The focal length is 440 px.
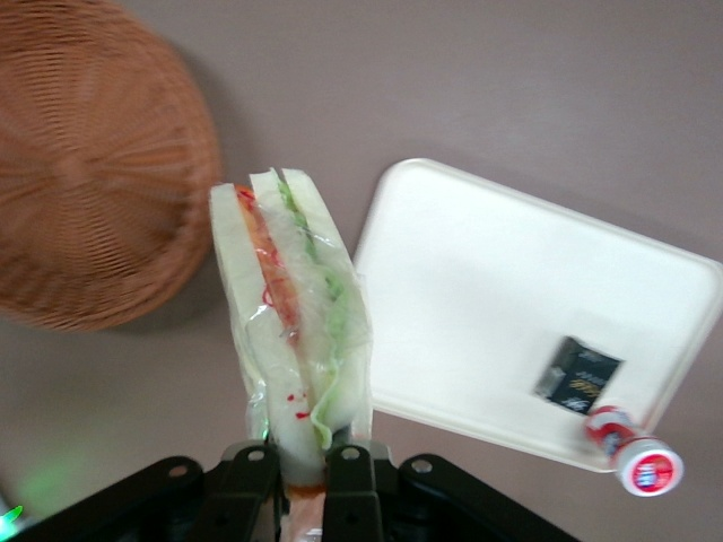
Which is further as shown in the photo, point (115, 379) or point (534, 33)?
point (115, 379)

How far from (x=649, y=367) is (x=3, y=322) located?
0.700 metres

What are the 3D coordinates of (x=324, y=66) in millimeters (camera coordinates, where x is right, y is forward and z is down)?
(-37, 403, -195)

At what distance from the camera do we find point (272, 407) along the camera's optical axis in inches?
5.27

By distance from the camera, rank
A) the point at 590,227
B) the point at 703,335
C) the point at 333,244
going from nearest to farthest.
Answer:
1. the point at 333,244
2. the point at 590,227
3. the point at 703,335

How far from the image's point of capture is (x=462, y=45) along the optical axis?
1.310 ft

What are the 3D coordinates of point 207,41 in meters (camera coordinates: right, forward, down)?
(-0.143, 0.397, -0.215)

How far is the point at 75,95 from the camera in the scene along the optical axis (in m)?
0.397

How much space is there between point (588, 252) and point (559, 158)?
10.0 centimetres

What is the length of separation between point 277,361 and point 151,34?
335mm

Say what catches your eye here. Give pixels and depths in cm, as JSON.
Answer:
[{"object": "basket", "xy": [92, 169], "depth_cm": 41.4}]

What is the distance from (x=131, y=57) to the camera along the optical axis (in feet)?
1.244

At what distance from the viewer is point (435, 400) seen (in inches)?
19.21

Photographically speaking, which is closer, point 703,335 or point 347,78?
point 347,78

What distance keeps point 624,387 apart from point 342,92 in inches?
17.14

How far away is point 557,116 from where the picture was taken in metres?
0.415

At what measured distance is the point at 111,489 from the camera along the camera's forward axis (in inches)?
4.02

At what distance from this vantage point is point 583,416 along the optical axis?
494 millimetres
